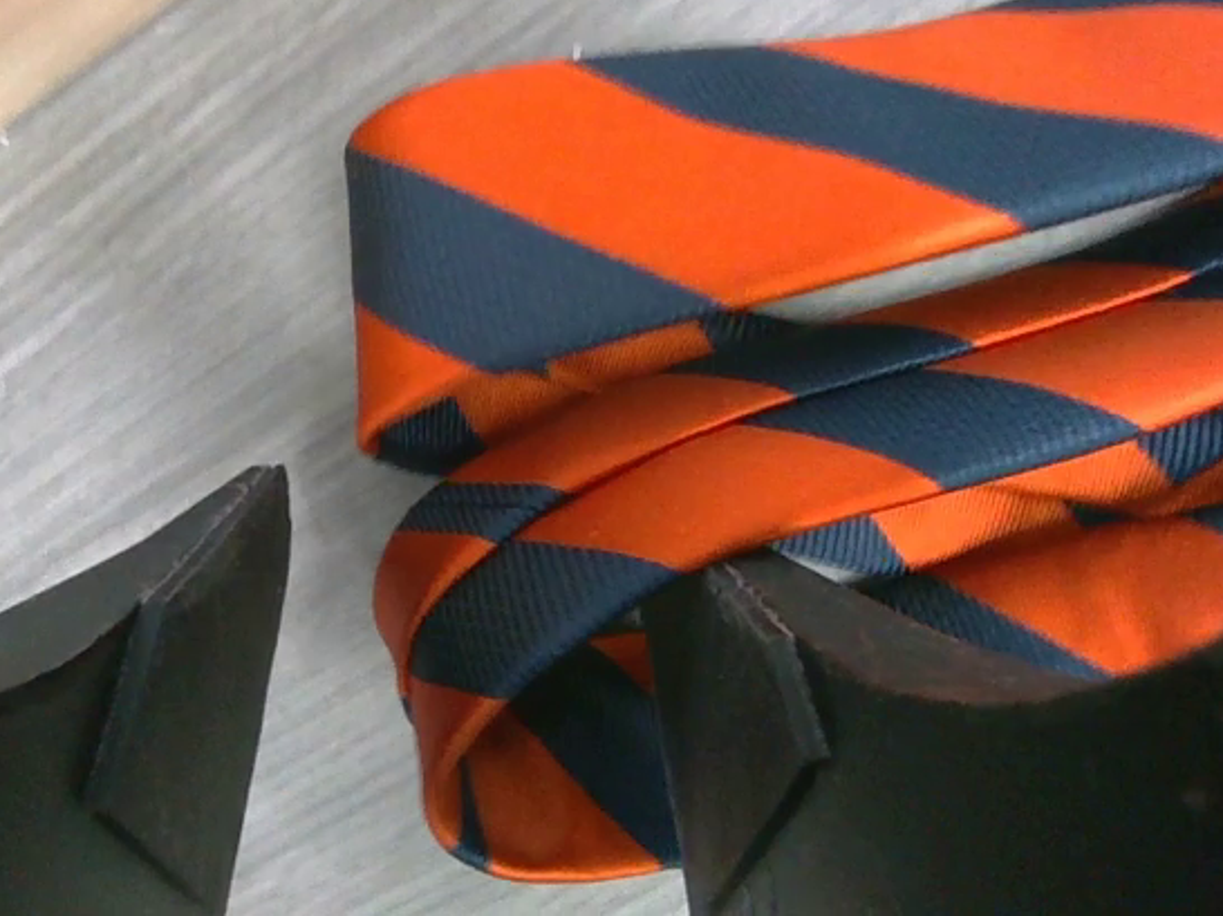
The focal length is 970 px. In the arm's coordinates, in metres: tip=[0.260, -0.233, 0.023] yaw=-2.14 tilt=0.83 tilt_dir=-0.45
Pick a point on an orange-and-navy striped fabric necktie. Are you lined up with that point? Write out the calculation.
Orange-and-navy striped fabric necktie: at (979, 444)
Spot straight below the gripper: (458, 500)
Error right in the picture: about 0.068 m
Error up in the picture: about 0.013 m
Picture right, in the arm's axes = (cos(yaw), sin(yaw)) = (cos(-2.14), sin(-2.14)) = (-0.539, -0.842)
Picture up, in the arm's axes = (-sin(yaw), cos(yaw)) = (0.842, -0.539)
Move = error right * picture right + error up * picture up = 0.068 * (-0.539, -0.842) + 0.013 * (0.842, -0.539) = (-0.026, -0.064) m
Goal = tip + move = (0.260, -0.233) + (-0.026, -0.064) = (0.234, -0.297) m
Length of the move = sqrt((-0.026)^2 + (-0.064)^2) = 0.069 m
Lined up (within 0.02 m)? 0.069 >= 0.02, so no
